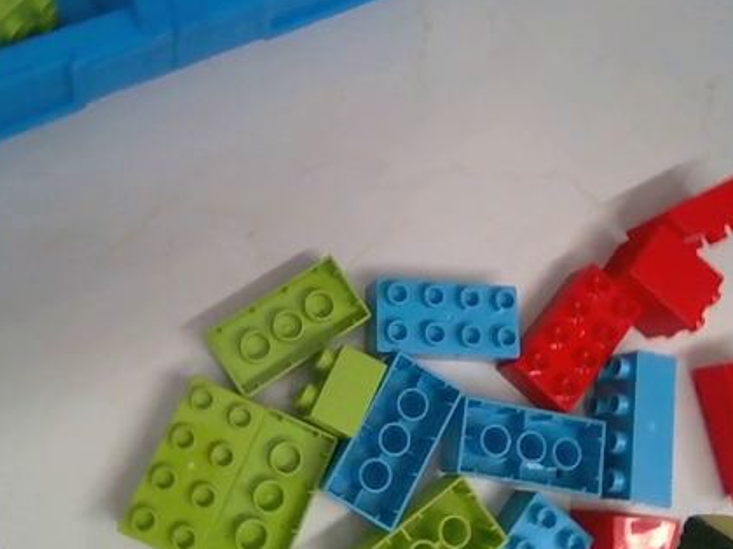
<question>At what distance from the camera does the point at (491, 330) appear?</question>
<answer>The depth is 29.6 centimeters.</answer>
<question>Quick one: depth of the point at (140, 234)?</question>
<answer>It's 28.7 centimeters away.</answer>
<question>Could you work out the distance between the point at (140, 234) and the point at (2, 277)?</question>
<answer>Best guess: 5.8 centimeters.</answer>
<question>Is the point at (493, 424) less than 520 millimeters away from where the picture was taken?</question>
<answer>Yes</answer>
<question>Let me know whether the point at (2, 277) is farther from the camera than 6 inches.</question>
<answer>Yes</answer>
